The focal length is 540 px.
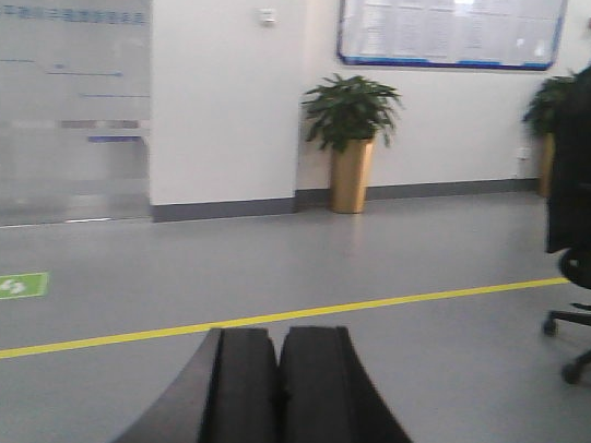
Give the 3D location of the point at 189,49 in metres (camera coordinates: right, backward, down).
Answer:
(-0.615, -3.107, -1.005)

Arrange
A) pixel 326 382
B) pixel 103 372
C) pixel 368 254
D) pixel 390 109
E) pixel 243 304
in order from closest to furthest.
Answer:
pixel 326 382 < pixel 103 372 < pixel 243 304 < pixel 368 254 < pixel 390 109

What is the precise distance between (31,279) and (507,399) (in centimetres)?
195.8

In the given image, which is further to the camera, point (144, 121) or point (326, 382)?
point (144, 121)

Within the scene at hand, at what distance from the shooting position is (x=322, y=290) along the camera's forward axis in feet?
7.936

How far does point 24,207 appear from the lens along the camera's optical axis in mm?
3025

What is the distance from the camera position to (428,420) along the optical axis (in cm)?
158.7

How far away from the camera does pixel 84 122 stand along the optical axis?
3034 millimetres

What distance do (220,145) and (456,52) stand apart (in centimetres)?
198.2

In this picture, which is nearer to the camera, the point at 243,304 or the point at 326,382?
the point at 326,382

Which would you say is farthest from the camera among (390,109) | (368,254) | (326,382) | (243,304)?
(390,109)

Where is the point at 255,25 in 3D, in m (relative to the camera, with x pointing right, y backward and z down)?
(-0.240, -3.209, -1.177)

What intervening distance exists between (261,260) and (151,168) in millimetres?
984

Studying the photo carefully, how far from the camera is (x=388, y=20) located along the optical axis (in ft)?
12.441

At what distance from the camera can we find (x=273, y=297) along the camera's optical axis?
2.325m

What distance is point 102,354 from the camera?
1814mm

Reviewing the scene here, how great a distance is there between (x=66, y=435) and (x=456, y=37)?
370.6cm

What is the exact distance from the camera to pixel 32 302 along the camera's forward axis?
2150 millimetres

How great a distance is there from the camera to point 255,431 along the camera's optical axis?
88 mm

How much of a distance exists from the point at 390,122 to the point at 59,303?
2355 mm

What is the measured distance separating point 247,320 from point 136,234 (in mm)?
1223

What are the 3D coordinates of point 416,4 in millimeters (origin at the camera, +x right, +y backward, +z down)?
(858, -3844, -1537)
